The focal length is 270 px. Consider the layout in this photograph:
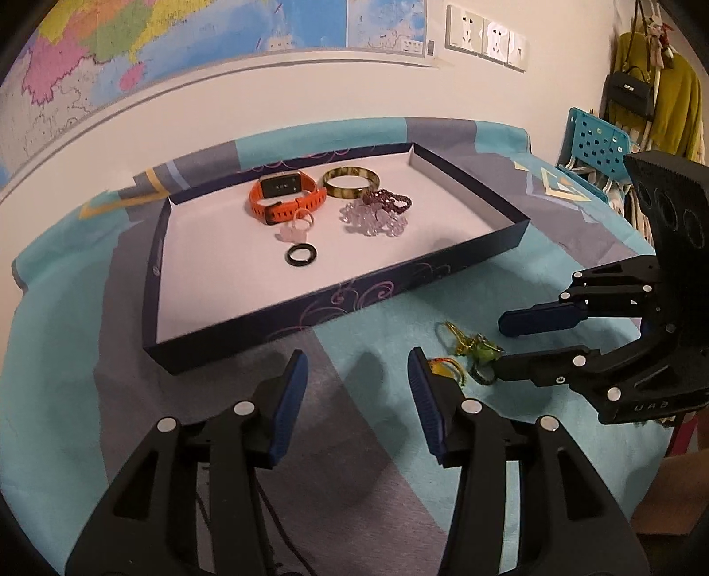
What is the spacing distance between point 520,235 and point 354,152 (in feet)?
0.656

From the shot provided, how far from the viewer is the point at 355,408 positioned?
0.129 meters

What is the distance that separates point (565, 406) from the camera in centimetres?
12.1

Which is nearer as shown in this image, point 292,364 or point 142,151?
point 292,364

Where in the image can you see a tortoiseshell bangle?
[351,180]

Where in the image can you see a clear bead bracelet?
[372, 219]

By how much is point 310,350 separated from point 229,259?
0.104 meters

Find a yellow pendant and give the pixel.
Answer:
(441, 369)

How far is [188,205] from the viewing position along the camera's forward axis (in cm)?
23.3

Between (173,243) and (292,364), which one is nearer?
(292,364)

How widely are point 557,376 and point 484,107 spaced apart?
53.5 cm

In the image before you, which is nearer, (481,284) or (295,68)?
(481,284)

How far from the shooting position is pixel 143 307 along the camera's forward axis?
0.126 m

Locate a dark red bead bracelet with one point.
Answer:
(388,200)

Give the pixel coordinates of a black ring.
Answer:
(301, 256)

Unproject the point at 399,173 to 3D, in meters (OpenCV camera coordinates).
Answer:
(0.052, -0.135, 0.305)

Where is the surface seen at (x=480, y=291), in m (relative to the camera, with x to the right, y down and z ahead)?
(0.090, 0.004, 0.185)

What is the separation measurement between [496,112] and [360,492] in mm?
646

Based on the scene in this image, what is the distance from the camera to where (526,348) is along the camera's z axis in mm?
152

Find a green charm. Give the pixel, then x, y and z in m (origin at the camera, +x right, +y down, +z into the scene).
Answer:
[485, 355], at (0.076, 0.040, 0.144)

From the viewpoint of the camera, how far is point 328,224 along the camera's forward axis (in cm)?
22.9

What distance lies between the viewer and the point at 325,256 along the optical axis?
20.1cm

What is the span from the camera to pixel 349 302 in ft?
0.524
